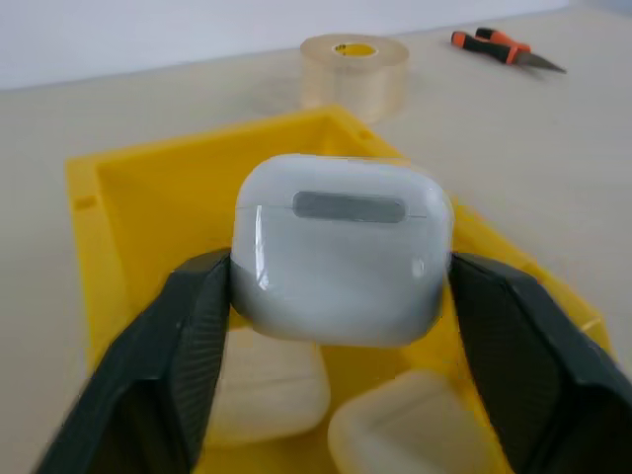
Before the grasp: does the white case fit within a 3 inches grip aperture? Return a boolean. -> True
